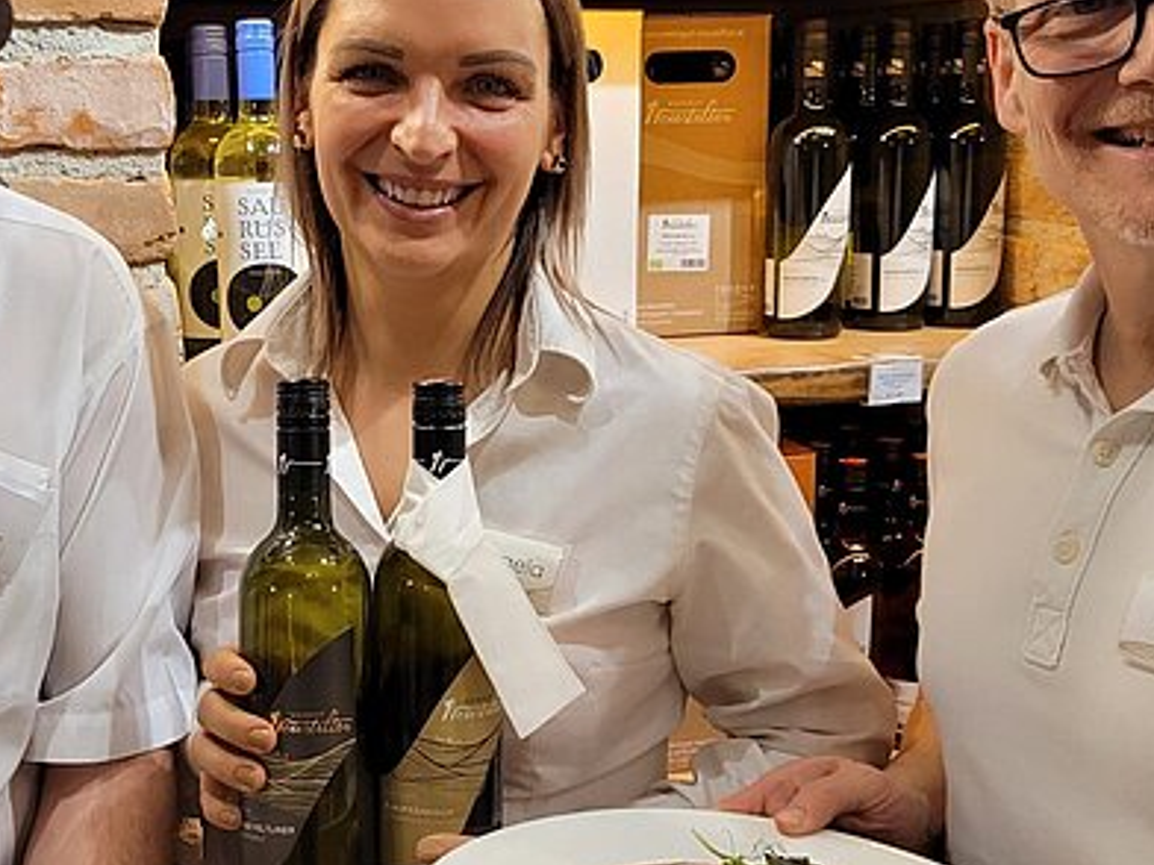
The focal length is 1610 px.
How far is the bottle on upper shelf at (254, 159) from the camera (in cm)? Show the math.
Edge pixels: (240, 19), (256, 317)
Real size ≈ 35.6 cm
Size in the image = √((256 - 240)² + (317 - 19)²) = 298 px
Distance from the camera = focal length × real size / size in the image = 1610 × 35.6 / 298 = 192.3 cm
